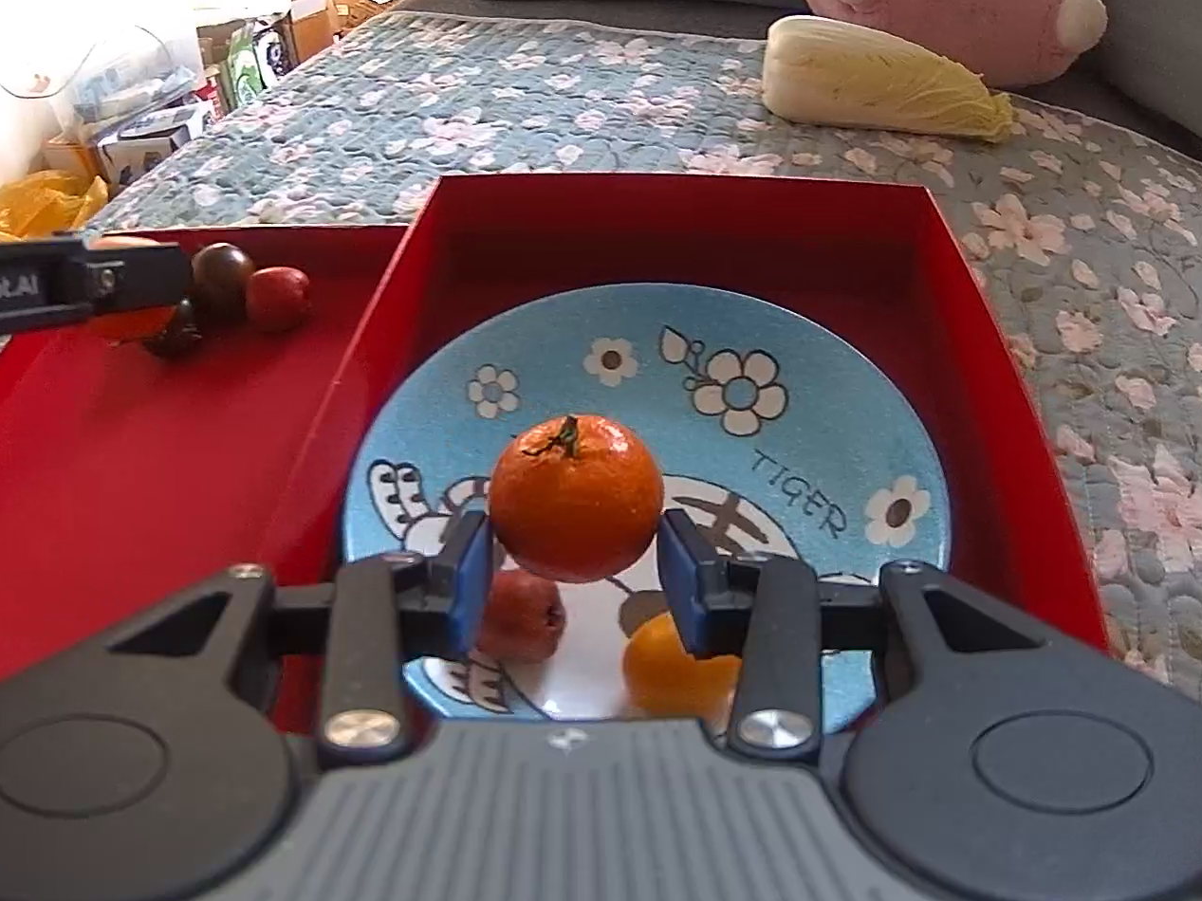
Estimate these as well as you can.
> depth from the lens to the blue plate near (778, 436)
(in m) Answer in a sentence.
In camera coordinates, the blue plate near (778, 436) has a depth of 0.26 m.
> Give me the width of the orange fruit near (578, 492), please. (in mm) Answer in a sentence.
In reality, the orange fruit near (578, 492) is 34 mm wide.
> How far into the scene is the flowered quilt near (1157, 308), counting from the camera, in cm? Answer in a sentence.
The range from the camera to the flowered quilt near (1157, 308) is 31 cm.
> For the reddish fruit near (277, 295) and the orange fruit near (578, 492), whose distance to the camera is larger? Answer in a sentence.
Between the reddish fruit near (277, 295) and the orange fruit near (578, 492), the more distant from the lens is the reddish fruit.
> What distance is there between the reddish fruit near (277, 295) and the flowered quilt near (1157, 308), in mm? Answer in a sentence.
Taking depth into account, the reddish fruit near (277, 295) and the flowered quilt near (1157, 308) are 492 mm apart.
